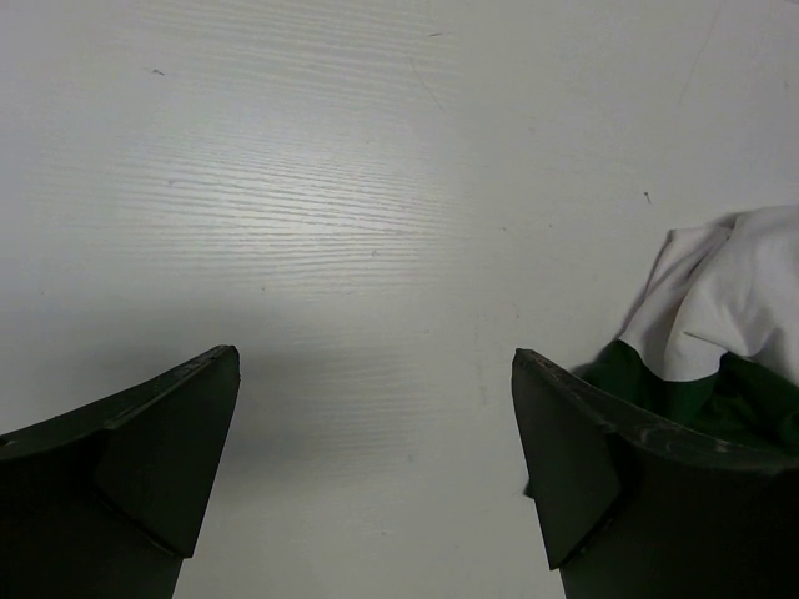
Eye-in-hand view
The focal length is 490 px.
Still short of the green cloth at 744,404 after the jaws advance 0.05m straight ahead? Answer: yes
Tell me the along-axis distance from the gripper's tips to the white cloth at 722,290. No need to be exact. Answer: Depth-wise, along the approach, the white cloth at 722,290 lies in front of the fingers by 14cm.
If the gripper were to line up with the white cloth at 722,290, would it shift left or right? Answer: Relative to my fingers, the white cloth at 722,290 is on my right.
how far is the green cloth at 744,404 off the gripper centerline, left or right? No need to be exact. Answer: Measured left/right from the fingertips, the green cloth at 744,404 sits 26cm to the right.
